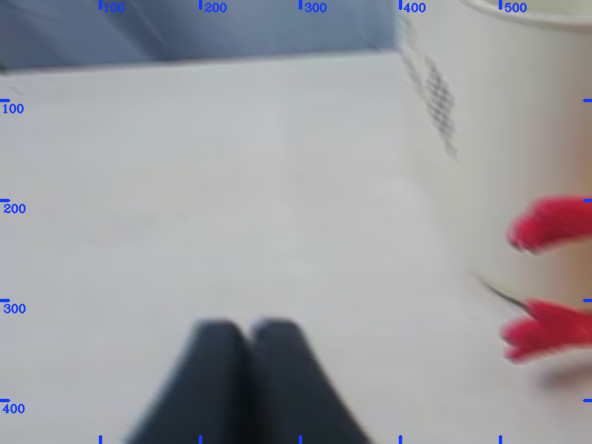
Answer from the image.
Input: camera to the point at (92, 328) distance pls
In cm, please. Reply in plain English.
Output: Roughly 43.7 centimeters from the viewpoint.
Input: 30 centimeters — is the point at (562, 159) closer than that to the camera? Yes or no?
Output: no
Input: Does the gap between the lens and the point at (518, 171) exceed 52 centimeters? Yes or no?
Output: no
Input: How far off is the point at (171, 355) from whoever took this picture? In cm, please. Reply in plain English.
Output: 42.1 centimeters, roughly.
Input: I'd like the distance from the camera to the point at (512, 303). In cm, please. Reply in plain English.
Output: 43.9 centimeters.
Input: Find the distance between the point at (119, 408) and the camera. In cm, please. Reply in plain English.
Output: About 39.4 centimeters from the camera.
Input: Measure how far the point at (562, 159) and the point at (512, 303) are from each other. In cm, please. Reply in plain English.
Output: Approximately 9.1 centimeters.
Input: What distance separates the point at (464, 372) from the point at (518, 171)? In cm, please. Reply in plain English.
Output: Close to 8.8 centimeters.
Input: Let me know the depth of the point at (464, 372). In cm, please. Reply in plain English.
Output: The camera is 40.5 centimeters from the point at (464, 372).
